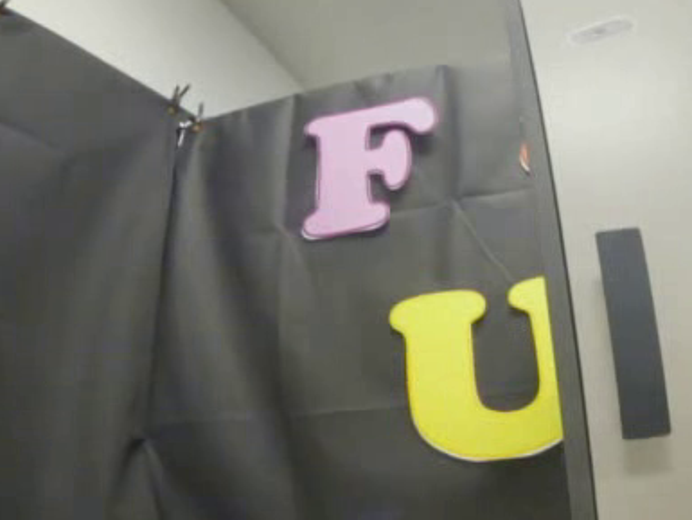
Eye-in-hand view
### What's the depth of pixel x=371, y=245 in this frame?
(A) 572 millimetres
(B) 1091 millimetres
B

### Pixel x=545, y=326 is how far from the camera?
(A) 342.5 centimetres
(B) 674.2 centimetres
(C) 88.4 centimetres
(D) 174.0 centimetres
C

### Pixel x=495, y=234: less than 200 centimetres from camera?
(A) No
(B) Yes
B

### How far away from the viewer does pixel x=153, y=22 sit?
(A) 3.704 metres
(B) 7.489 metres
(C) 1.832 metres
C

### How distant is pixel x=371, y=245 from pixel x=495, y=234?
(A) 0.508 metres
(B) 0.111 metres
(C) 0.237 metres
C

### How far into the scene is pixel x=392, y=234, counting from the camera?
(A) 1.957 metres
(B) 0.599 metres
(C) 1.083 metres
C

